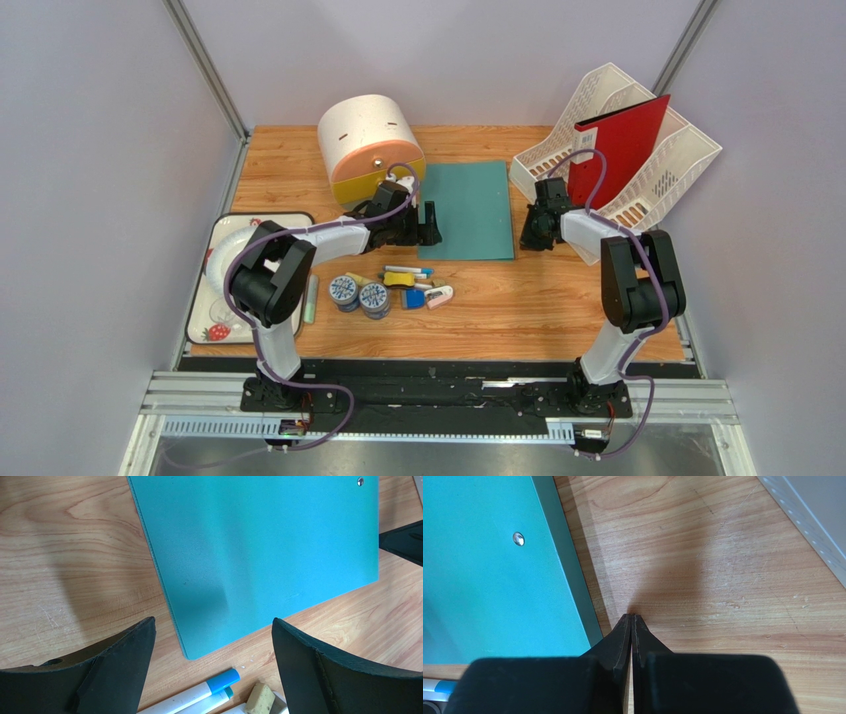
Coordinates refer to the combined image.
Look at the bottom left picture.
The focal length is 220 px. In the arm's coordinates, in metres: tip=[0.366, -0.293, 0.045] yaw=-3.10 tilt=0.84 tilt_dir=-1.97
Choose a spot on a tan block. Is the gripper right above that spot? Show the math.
Tan block: pixel (260, 697)
Going straight down, the gripper lands at: (197, 615)
Gap right in the picture ≈ 0.061 m
Gap up in the picture ≈ -0.083 m
Picture right, in the arm's axes = (cos(yaw), sin(yaw)) = (cos(-3.10), sin(-3.10)) = (-0.999, -0.042)
Picture up, in the arm's axes = (-sin(yaw), cos(yaw)) = (0.042, -0.999)
Move = gap right × picture right + gap up × picture up = 0.061 × (-0.999, -0.042) + (-0.083) × (0.042, -0.999) = (-0.064, 0.080) m
New position = tip + move = (0.366, -0.293) + (-0.064, 0.080) = (0.302, -0.213) m
Length of the move = √((-0.064)² + 0.080²) = 0.102 m
Lined up (within 0.02 m)? 0.102 ≥ 0.02, so no
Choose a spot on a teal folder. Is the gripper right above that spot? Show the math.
Teal folder: pixel (258, 550)
Going straight down, the gripper lands at: (197, 615)
Gap right in the picture ≈ 0.056 m
Gap up in the picture ≈ 0.055 m
Picture right, in the arm's axes = (cos(yaw), sin(yaw)) = (cos(-3.10), sin(-3.10)) = (-0.999, -0.042)
Picture up, in the arm's axes = (-sin(yaw), cos(yaw)) = (0.042, -0.999)
Move = gap right × picture right + gap up × picture up = 0.056 × (-0.999, -0.042) + 0.055 × (0.042, -0.999) = (-0.054, -0.057) m
New position = tip + move = (0.366, -0.293) + (-0.054, -0.057) = (0.312, -0.350) m
Length of the move = √((-0.054)² + (-0.057)²) = 0.079 m
Lined up (within 0.02 m)? 0.079 ≥ 0.02, so no
